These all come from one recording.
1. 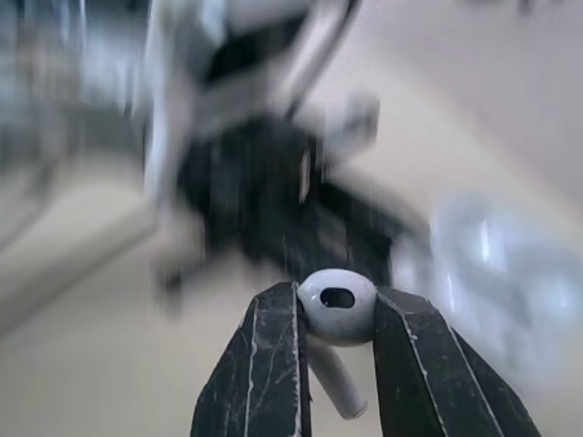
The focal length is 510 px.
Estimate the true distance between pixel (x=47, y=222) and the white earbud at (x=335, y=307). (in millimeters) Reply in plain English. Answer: Roughly 339 millimeters.
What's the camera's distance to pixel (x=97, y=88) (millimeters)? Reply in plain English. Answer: Maybe 259 millimeters.
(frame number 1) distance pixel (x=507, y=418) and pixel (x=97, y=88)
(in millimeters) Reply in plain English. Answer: It's about 252 millimeters.
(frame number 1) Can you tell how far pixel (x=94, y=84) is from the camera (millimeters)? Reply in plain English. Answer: It's roughly 260 millimeters from the lens.
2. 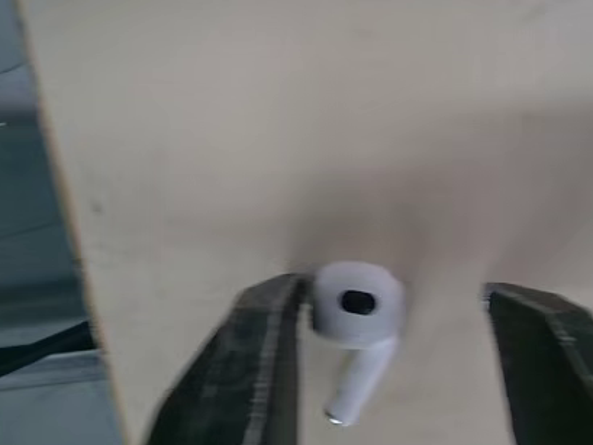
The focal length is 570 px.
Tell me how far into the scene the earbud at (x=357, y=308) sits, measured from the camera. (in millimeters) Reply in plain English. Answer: Its depth is about 99 millimeters.
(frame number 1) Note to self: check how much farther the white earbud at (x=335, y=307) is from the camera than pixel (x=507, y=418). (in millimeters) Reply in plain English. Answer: Around 36 millimeters deeper.
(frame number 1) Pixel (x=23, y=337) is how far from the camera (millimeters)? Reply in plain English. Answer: Somewhere near 297 millimeters.
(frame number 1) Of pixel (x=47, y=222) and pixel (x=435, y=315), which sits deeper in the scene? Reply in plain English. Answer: I think pixel (x=47, y=222).
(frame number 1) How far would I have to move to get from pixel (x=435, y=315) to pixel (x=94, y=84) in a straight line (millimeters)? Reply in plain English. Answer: Straight line: 233 millimeters.
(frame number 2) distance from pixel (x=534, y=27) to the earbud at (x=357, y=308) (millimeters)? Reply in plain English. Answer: Around 55 millimeters.
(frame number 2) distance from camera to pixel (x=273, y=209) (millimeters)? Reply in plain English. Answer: That's 98 millimeters.
